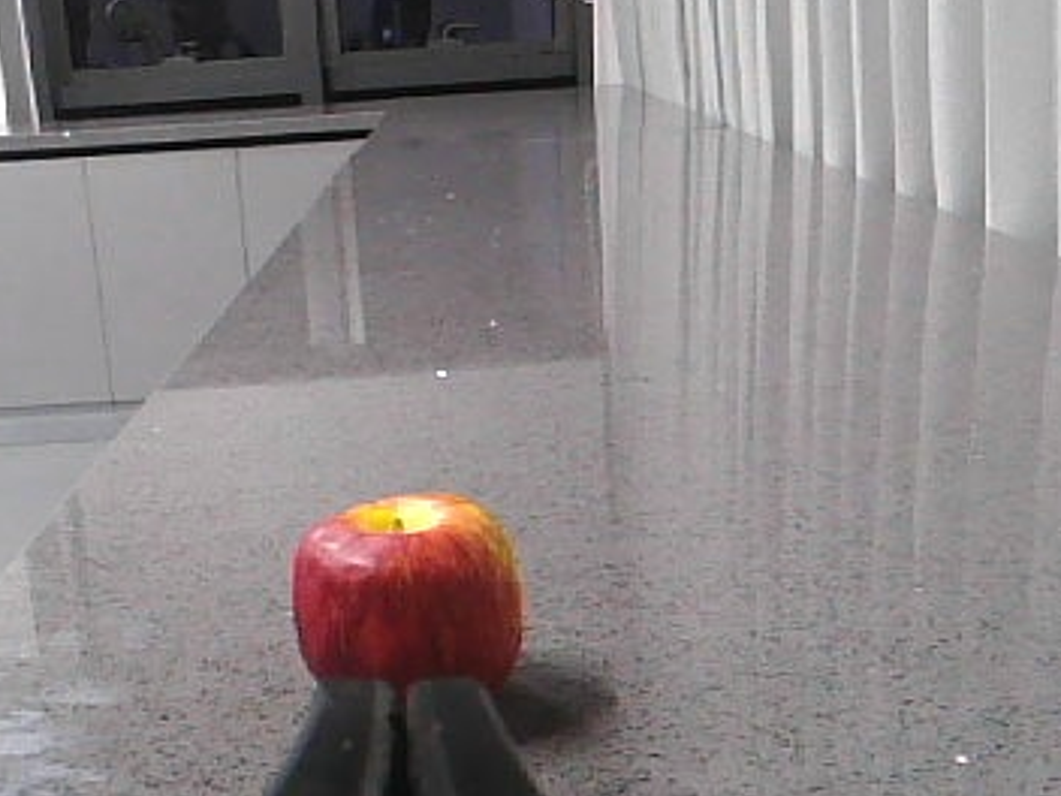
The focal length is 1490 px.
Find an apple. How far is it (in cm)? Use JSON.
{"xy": [411, 592], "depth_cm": 42.5}
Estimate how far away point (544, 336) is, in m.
1.014
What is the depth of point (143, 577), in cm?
61.0
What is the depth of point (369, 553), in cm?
43.4
